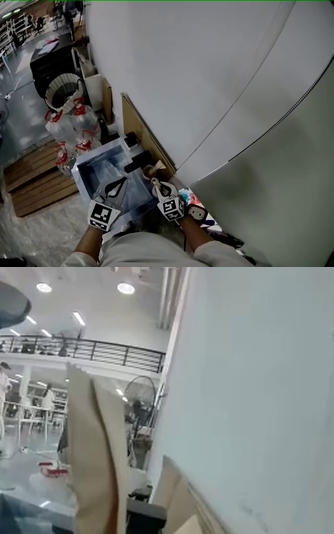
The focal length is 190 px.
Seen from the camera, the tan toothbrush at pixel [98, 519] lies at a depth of 64 mm.
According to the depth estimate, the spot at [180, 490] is 341 mm from the camera.
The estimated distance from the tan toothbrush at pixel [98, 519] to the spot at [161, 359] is 6747 mm.
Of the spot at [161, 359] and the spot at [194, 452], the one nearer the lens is the spot at [194, 452].
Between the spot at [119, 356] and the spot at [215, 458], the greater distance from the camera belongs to the spot at [119, 356].
